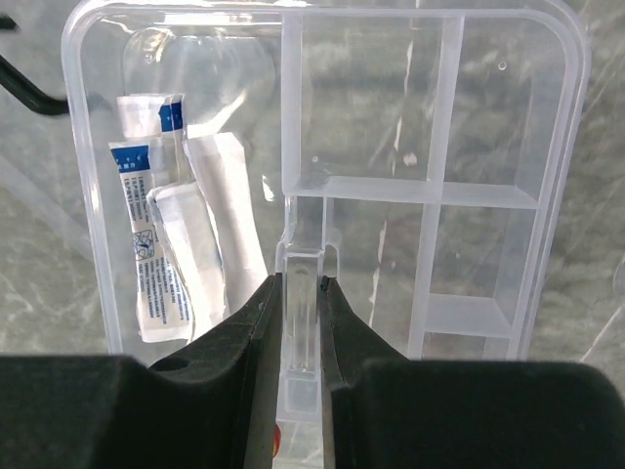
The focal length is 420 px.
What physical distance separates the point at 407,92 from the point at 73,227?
0.233m

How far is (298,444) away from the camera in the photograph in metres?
0.283

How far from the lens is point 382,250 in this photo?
0.220 m

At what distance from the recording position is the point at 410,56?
0.218m

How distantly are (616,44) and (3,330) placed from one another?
43.2 centimetres

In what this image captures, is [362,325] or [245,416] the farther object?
[362,325]

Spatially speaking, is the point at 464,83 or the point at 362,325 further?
the point at 464,83

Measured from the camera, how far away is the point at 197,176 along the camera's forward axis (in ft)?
0.535

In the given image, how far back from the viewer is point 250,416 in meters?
0.073

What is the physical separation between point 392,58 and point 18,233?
10.89 inches

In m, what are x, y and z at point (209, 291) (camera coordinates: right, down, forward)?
(-0.040, 0.022, 0.166)

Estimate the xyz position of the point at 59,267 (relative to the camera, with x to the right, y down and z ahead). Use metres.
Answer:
(-0.177, 0.023, 0.296)

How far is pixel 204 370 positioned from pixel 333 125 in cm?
18.9

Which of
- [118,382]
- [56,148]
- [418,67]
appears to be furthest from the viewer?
[56,148]

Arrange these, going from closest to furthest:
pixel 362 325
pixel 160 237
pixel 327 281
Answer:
pixel 362 325
pixel 327 281
pixel 160 237

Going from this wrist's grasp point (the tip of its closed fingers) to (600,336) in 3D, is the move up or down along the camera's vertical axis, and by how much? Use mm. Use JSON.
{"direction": "down", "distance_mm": 39}

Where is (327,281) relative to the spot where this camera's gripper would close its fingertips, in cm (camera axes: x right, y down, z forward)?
(0.9, -0.3, -1.5)

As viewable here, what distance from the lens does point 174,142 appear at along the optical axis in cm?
15.7

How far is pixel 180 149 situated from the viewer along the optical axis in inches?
6.26

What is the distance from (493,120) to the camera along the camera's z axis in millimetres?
223

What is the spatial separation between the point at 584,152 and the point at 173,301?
21.4 cm

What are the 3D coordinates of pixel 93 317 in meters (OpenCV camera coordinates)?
(-0.155, 0.058, 0.300)

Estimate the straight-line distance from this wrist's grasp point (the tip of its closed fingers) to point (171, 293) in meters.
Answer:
0.056

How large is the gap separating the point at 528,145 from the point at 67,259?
0.300m

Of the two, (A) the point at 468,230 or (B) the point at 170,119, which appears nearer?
(B) the point at 170,119

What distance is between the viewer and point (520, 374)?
0.032 m

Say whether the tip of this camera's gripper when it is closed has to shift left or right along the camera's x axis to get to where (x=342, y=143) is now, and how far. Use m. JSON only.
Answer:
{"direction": "right", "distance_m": 0.021}
